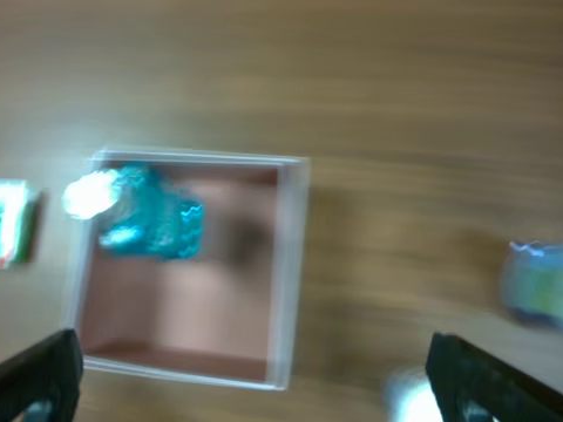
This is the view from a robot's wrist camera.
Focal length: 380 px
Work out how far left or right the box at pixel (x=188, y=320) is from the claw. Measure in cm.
8.3 to the left
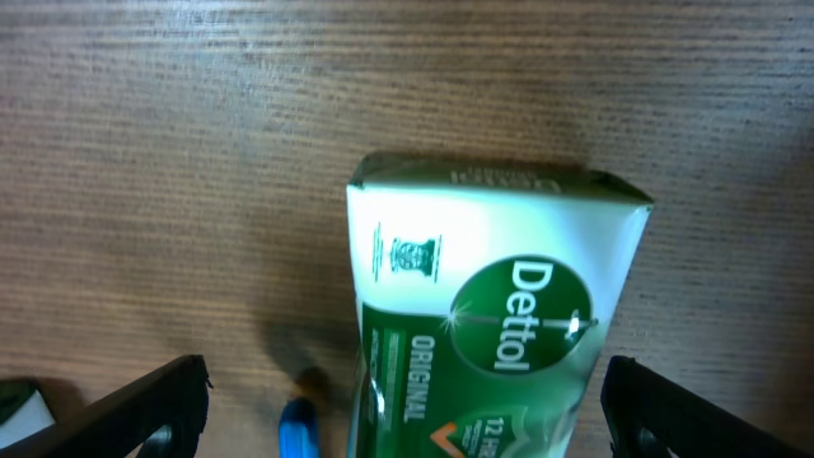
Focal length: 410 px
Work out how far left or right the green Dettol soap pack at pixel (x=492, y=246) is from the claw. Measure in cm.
1.7 to the right
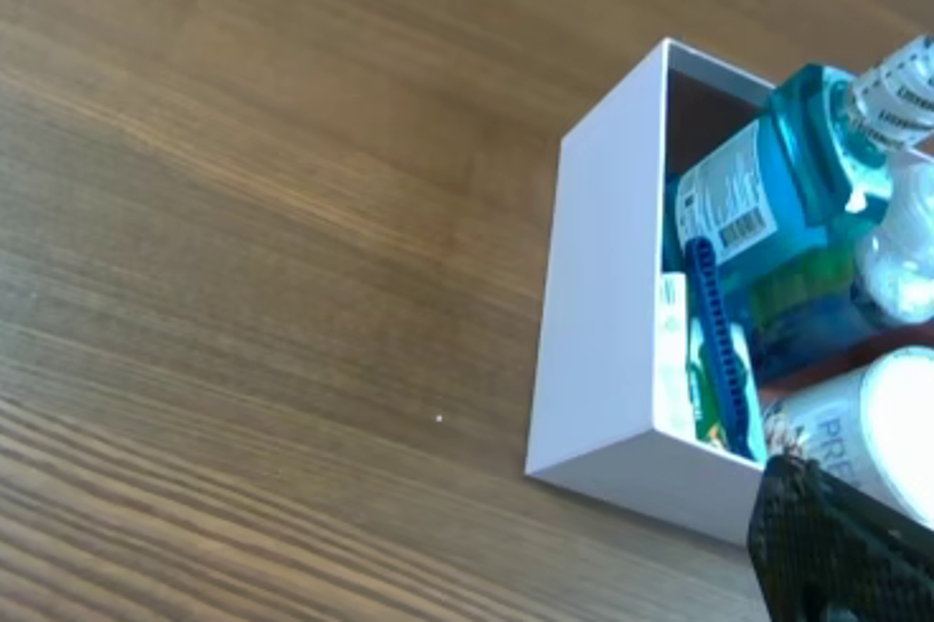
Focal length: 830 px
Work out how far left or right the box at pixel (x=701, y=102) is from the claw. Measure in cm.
17.0 to the right
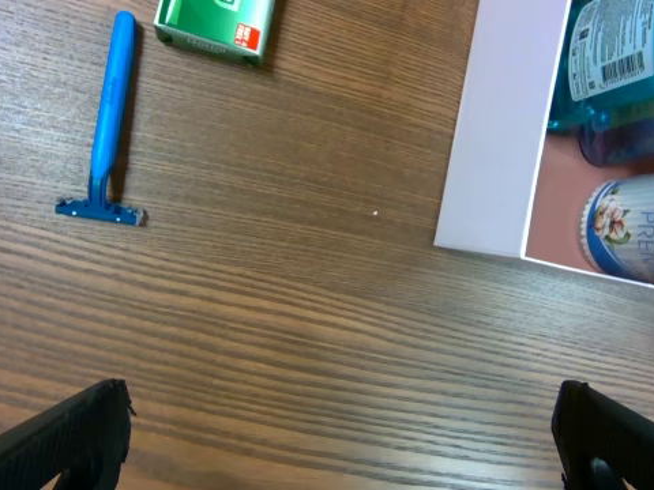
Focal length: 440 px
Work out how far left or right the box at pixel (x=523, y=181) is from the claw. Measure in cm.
8.6 to the right
